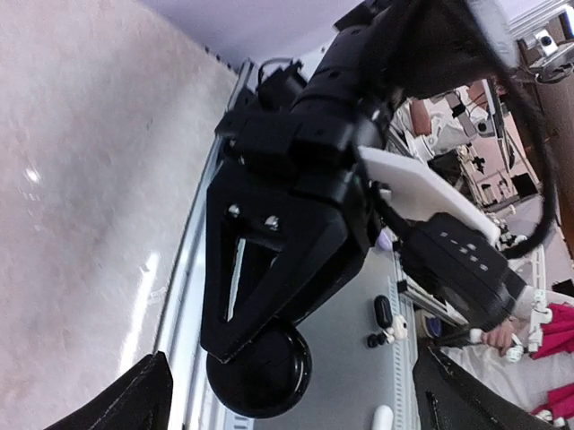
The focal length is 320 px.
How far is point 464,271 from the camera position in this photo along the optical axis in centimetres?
10.1

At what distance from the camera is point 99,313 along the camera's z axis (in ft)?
0.81

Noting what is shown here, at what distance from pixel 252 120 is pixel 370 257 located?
22.80 inches

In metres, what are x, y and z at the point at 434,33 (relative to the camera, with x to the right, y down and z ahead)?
(0.076, -0.094, 0.133)

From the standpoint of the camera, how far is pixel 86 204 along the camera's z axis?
0.911ft

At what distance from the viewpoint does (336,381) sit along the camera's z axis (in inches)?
17.06

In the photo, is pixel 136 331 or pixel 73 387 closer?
pixel 73 387

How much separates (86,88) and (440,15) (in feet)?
1.27

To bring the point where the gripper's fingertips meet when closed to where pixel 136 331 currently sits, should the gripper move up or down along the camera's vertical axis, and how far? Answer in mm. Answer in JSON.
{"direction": "down", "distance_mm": 60}

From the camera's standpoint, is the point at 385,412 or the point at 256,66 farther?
the point at 256,66

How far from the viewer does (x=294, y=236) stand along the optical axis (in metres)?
0.12

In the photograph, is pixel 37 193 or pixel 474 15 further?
pixel 37 193

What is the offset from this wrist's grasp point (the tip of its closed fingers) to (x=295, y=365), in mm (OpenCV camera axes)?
(2, 11, 27)

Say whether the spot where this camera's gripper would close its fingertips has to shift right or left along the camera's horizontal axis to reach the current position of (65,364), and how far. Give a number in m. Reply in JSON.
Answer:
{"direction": "left", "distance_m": 0.191}

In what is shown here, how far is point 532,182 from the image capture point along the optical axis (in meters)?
3.05

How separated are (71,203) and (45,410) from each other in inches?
7.77

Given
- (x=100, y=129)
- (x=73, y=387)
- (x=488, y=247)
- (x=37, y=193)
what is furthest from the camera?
(x=100, y=129)

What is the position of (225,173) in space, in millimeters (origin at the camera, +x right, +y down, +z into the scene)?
(-28, -19, 137)

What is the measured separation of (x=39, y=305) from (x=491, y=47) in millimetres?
361

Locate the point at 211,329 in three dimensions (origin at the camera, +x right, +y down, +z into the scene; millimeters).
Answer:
(-32, 47, 123)

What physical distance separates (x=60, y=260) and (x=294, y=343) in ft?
0.79

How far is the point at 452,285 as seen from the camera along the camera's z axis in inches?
4.12

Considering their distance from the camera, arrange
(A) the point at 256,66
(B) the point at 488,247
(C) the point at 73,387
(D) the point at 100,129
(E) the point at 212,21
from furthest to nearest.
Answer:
(A) the point at 256,66
(E) the point at 212,21
(D) the point at 100,129
(C) the point at 73,387
(B) the point at 488,247

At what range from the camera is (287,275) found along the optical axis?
11.7 centimetres

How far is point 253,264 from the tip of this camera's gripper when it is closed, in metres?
0.06

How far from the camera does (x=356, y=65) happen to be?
0.514ft

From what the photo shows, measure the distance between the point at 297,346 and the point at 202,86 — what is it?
47.5cm
